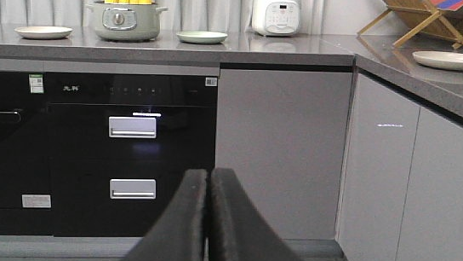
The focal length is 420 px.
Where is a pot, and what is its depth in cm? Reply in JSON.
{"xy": [121, 22], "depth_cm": 154.3}
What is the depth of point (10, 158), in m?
1.460
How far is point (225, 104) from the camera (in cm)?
147.2
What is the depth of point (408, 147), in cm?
108.7
